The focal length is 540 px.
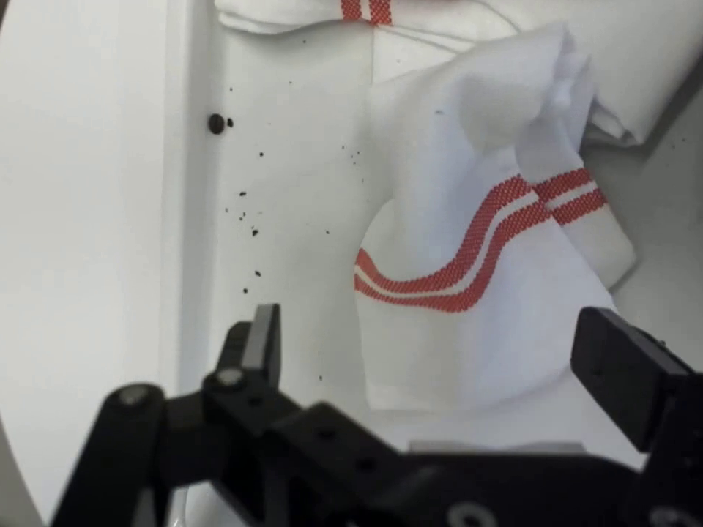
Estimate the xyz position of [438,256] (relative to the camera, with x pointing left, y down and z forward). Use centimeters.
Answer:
(-3.7, -0.3, 23.3)

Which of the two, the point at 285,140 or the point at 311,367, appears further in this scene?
the point at 311,367

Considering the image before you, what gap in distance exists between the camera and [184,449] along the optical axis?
0.353ft

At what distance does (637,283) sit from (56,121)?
0.335m

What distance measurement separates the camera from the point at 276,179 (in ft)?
0.965

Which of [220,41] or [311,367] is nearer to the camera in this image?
[220,41]

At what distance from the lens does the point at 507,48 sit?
21.7 centimetres

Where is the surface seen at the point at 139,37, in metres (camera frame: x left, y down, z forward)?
(0.115, -0.123, 0.287)

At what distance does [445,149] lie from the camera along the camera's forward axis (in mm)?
213

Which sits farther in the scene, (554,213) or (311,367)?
(311,367)

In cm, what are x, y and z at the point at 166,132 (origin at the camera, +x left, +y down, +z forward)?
(9.5, -6.8, 27.2)

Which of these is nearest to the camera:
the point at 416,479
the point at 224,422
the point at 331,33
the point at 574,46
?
the point at 416,479

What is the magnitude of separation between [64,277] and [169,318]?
0.316 feet

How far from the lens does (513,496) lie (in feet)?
0.288

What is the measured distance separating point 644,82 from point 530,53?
0.050 metres

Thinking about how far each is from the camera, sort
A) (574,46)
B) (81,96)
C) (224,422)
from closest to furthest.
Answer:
1. (224,422)
2. (574,46)
3. (81,96)

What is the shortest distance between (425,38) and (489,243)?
0.100m

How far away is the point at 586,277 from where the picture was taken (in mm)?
252

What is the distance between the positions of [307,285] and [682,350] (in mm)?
199

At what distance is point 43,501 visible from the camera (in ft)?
1.360

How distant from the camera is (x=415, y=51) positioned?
0.254 metres

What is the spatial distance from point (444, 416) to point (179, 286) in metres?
0.171

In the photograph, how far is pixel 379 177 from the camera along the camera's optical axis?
28.4 cm
